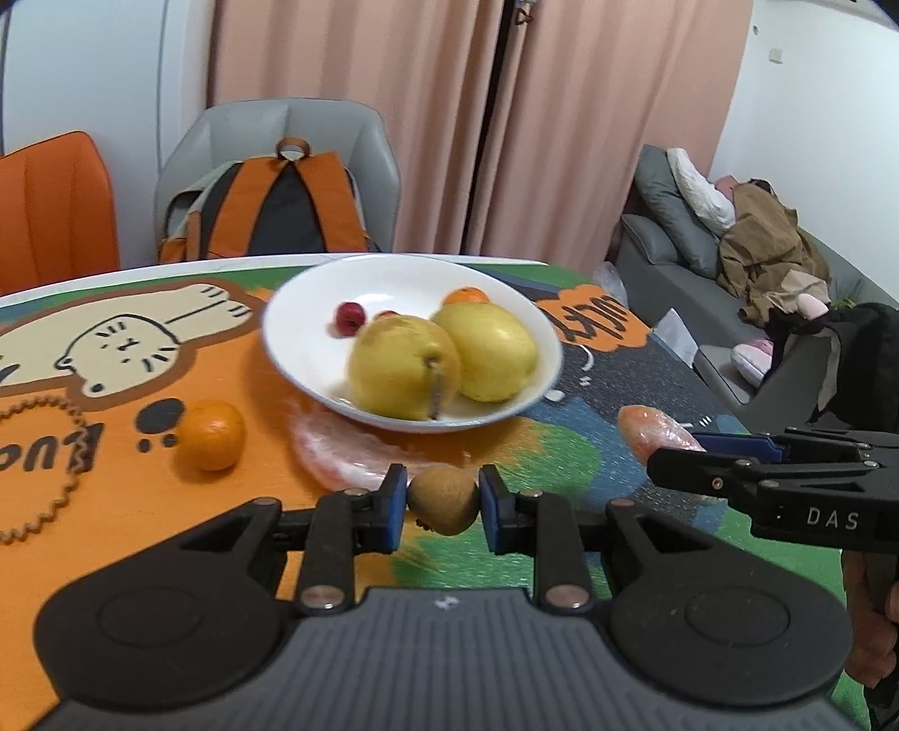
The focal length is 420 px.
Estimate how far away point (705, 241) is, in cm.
165.6
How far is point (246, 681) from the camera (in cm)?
3.9
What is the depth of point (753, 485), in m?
0.124
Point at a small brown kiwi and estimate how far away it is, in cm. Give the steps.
Pixel: (444, 499)
Edges: (444, 467), (444, 535)
Span in pixels = 535 - 467 = 68 px
Actual span ≈ 2.2 cm
Depth = focal length * actual span / span in pixels = 420 * 2.2 / 68 = 13.6 cm
